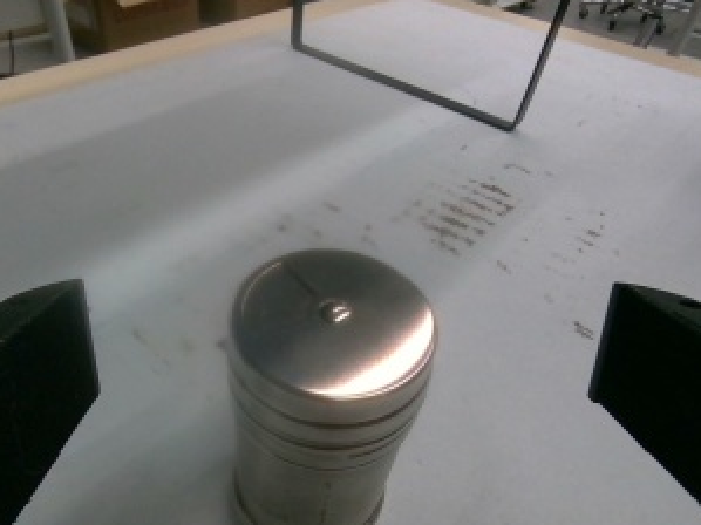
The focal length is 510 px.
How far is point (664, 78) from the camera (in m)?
0.43
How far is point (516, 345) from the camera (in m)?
0.20
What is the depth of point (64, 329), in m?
0.08
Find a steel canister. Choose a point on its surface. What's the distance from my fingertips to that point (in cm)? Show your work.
Where the fingertips would meet: pixel (335, 313), depth: about 11.4 cm
Steel canister: pixel (334, 322), depth: about 9.6 cm
Ahead = object depth - fingertip depth = 9.6 - 11.4 = -1.8 cm
Right of the fingertips: about -0.2 cm
Down from the fingertips: about 0.0 cm
Straight-line distance = sqrt(ahead^2 + right^2 + down^2) = sqrt((-1.8)^2 + (-0.2)^2 + 0.0^2) = 1.8 cm
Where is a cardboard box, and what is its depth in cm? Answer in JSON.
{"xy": [113, 22], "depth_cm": 199.7}
